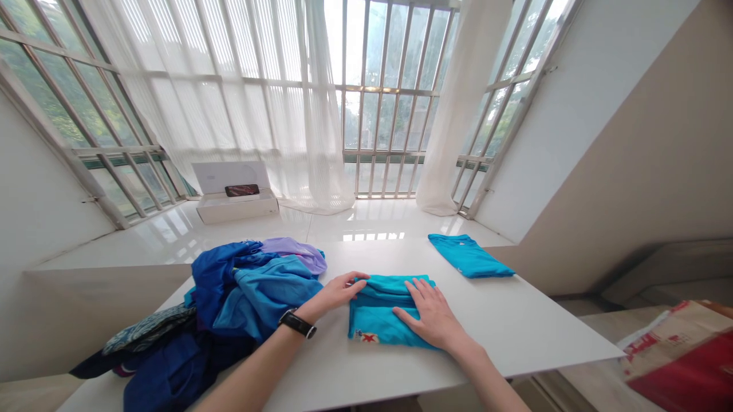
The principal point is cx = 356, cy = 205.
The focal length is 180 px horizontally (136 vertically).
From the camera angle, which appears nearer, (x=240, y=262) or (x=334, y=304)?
(x=334, y=304)

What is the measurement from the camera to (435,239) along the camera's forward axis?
2.144ft

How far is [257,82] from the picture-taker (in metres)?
0.84

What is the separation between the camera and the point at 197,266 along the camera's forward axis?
0.33 metres

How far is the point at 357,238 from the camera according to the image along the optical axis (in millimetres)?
1562

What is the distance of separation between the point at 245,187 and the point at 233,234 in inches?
28.69

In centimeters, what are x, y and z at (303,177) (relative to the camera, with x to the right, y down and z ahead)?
(-32.9, -23.0, 110.0)

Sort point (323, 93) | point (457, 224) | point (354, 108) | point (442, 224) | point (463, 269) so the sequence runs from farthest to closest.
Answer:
point (442, 224) → point (457, 224) → point (354, 108) → point (323, 93) → point (463, 269)

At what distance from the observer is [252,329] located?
292 mm

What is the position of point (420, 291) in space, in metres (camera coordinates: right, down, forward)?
(0.146, 0.261, 0.404)

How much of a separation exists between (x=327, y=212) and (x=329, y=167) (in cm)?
37.0

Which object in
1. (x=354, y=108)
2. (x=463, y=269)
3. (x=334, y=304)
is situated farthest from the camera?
(x=354, y=108)

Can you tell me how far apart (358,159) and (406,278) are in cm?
94.6

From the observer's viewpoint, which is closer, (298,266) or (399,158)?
(298,266)

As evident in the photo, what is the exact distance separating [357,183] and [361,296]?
95.3 cm

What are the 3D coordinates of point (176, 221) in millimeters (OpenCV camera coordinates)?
(-1201, 147, 1178)

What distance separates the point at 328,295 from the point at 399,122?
1210mm

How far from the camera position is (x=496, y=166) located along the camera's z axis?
0.85 m

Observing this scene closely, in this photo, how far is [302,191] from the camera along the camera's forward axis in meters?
1.16

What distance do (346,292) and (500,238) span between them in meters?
0.87

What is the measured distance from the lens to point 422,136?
1.12m

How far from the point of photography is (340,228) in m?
1.46

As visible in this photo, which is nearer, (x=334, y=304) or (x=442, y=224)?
(x=334, y=304)
